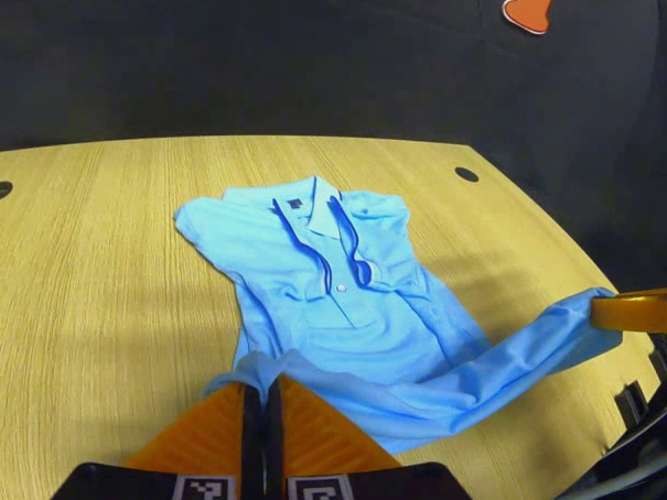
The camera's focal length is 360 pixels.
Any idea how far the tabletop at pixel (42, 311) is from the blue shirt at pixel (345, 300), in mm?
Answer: 312mm
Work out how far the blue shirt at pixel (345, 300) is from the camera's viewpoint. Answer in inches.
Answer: 14.2in
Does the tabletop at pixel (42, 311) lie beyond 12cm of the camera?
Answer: yes
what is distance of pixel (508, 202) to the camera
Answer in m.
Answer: 0.650m
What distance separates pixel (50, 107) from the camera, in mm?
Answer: 393mm
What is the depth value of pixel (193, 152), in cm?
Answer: 53.6cm
